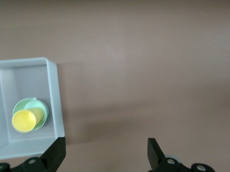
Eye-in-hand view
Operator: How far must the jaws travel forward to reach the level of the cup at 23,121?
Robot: 266 mm.
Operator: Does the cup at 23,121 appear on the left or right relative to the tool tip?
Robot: Left.
